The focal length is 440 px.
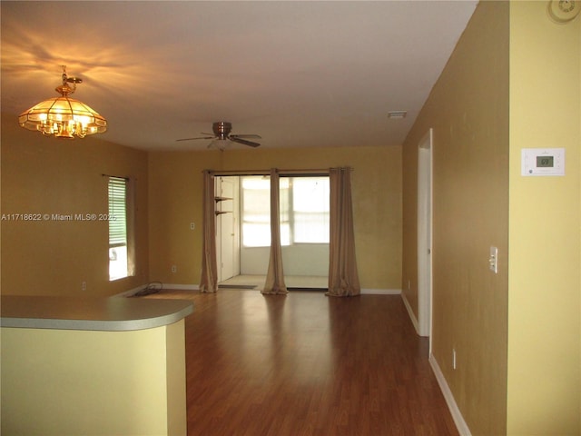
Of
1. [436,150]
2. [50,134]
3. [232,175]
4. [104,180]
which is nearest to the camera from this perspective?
[50,134]

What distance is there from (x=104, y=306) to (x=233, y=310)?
413 centimetres

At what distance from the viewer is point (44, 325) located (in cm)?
203

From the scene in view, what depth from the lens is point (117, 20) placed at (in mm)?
2488

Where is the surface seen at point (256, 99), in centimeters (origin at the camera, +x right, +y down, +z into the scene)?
(-33, -114, 422)

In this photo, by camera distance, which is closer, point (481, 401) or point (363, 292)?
point (481, 401)

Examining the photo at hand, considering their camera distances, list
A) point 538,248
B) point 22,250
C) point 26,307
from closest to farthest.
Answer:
point 538,248, point 26,307, point 22,250

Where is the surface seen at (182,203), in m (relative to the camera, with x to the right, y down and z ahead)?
(-1.97, -0.27, 7.99)

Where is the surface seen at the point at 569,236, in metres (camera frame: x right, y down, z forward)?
(1.13, 0.08, 1.79)

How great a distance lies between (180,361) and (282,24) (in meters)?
1.94

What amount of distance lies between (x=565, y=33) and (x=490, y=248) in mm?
960

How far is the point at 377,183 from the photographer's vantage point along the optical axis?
7.41 meters

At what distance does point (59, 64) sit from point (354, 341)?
371 cm

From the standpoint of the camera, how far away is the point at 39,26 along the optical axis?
2.56 m

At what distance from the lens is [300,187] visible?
9.18 metres

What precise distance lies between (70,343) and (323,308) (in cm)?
463

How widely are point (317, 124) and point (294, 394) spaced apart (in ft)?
10.8

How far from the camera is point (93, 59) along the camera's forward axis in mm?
3076

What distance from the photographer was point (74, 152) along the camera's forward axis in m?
5.92

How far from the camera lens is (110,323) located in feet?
6.49

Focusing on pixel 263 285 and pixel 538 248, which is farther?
pixel 263 285

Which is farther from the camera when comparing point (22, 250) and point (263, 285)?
point (263, 285)

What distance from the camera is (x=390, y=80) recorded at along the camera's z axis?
3613 millimetres
